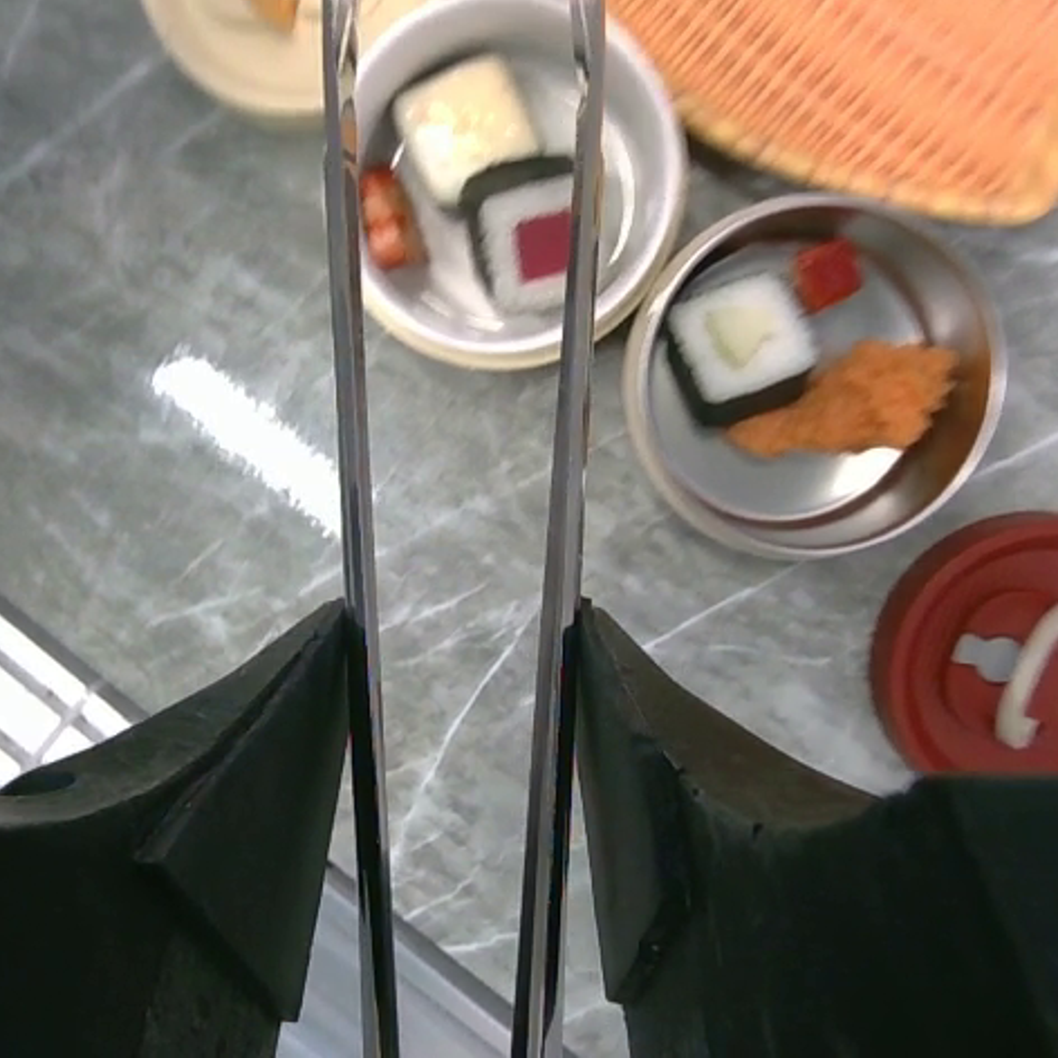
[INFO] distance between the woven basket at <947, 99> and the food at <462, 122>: 16.2 cm.
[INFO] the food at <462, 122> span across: 4.1 cm.
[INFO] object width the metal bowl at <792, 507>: 11.4 cm.
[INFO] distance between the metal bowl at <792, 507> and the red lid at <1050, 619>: 9.2 cm.
